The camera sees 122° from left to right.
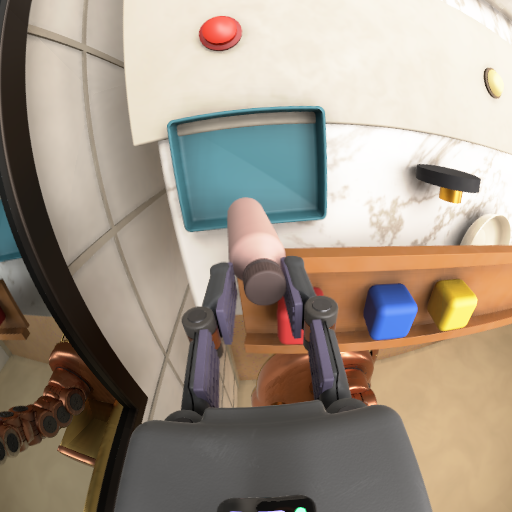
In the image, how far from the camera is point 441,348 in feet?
6.203

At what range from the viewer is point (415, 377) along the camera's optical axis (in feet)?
5.579

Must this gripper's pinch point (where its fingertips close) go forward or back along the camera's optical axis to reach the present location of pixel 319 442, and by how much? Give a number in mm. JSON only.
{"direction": "back", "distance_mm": 95}

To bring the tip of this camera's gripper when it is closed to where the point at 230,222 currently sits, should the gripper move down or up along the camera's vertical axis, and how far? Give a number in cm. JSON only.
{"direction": "up", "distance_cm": 4.6}

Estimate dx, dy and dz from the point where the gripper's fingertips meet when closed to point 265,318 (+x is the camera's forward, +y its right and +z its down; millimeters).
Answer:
(168, 11, 61)

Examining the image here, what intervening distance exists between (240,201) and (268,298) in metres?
0.118

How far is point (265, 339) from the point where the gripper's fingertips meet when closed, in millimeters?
192

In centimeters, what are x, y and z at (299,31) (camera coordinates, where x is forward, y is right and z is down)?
(19.9, 5.3, -27.4)

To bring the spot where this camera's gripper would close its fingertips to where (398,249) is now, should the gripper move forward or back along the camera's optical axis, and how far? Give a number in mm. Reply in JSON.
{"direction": "forward", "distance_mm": 89}

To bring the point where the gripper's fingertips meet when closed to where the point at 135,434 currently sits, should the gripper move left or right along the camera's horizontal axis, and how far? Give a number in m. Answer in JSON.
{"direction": "left", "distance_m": 0.032}

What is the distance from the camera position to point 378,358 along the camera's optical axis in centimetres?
196.8

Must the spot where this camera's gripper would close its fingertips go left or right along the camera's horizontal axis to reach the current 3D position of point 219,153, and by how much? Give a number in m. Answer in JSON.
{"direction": "left", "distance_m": 0.047}

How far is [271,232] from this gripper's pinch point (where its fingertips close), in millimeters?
38

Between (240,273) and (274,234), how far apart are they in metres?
0.033

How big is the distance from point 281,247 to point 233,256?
0.029 metres

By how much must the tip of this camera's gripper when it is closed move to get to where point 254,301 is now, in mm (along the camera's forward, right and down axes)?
(-12, -2, 4)

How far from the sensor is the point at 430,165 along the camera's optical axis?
27.8 cm

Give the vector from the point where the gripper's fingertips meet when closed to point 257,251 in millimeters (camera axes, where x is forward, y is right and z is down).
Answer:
(0, -1, -22)

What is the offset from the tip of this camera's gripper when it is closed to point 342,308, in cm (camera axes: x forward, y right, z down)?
(14.7, 10.6, 4.6)

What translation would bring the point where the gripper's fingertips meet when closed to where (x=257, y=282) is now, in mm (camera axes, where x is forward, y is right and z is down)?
(-17, -1, -6)
